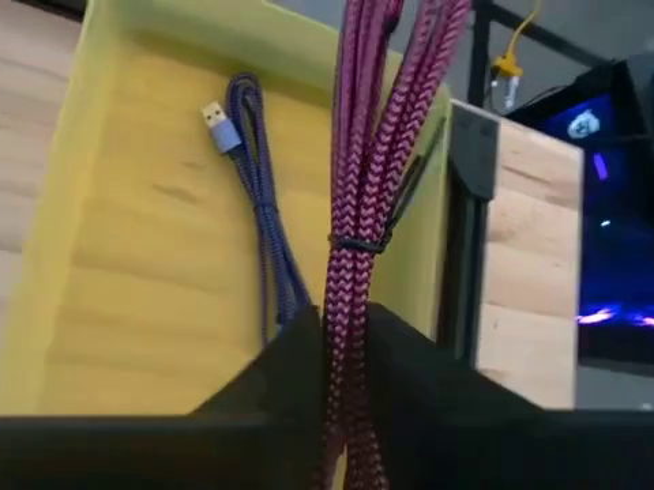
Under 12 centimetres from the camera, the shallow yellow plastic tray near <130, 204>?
no
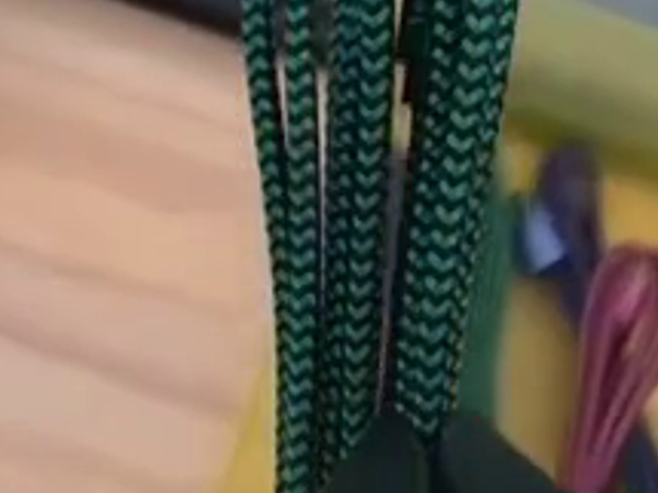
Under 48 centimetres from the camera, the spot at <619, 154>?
yes
